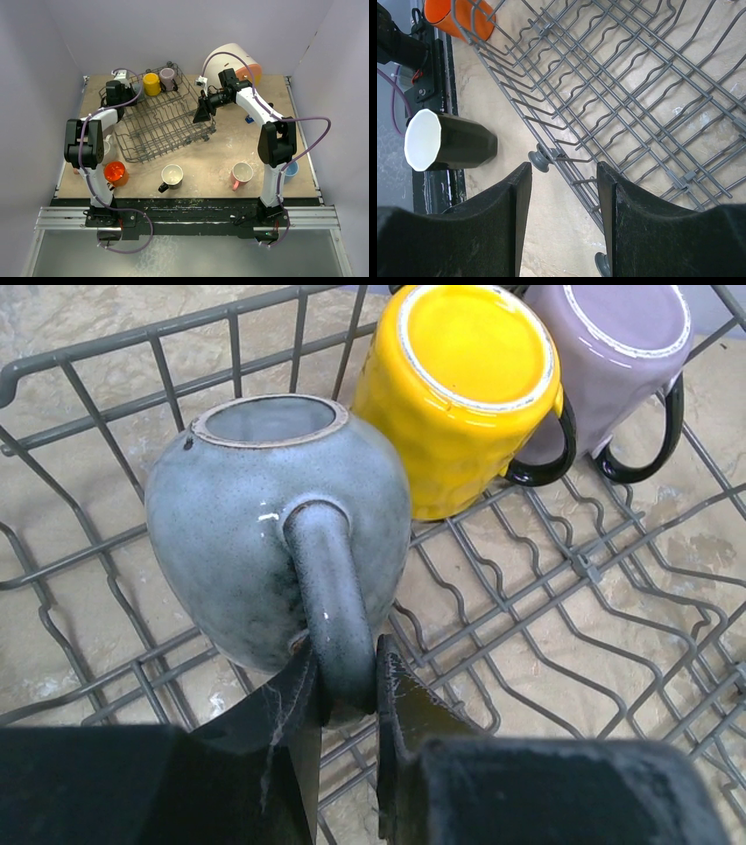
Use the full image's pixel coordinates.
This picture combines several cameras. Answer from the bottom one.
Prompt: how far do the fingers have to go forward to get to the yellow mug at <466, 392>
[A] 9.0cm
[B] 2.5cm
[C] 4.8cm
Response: [A]

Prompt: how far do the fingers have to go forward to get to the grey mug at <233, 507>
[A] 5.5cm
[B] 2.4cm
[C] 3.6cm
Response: [B]

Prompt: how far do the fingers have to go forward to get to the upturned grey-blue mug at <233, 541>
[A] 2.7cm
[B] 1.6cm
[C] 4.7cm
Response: [B]

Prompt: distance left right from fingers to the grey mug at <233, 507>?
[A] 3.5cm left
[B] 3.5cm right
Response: [A]

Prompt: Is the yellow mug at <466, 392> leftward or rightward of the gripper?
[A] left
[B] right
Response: [B]

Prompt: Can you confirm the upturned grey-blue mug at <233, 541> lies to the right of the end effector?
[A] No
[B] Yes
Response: [A]

